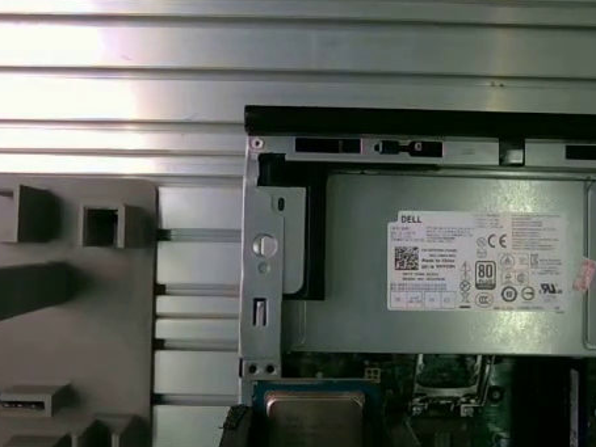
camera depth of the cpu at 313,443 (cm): 15.2
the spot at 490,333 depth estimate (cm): 22.4
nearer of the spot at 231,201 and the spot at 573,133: spot at 573,133
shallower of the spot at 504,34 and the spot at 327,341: spot at 327,341
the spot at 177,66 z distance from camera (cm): 38.4
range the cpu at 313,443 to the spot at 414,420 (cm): 23.4
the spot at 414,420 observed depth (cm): 36.1
